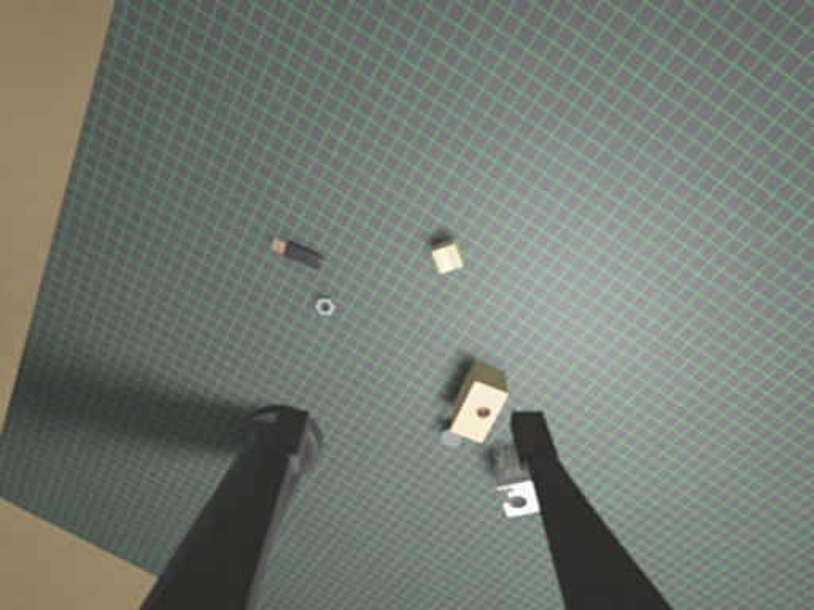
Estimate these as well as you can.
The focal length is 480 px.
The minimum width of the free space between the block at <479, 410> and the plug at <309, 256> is 17.7 cm.
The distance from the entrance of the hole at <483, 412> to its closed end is 1.3 cm.
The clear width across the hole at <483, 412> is 1.5 cm.
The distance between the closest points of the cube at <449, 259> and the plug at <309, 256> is 10.5 cm.
